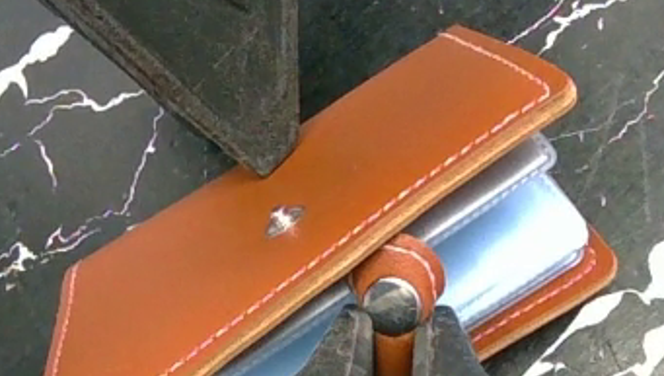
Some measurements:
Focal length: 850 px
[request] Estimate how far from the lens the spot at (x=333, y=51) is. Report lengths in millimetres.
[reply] It's 222 mm away.
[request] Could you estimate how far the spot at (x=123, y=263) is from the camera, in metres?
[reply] Its depth is about 0.18 m.
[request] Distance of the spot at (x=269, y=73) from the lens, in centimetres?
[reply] About 18 cm.
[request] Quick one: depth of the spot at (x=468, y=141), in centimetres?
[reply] Around 14 cm.
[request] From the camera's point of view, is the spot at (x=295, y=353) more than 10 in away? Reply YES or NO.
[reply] NO.
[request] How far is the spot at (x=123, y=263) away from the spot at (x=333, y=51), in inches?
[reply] My estimate is 3 in.
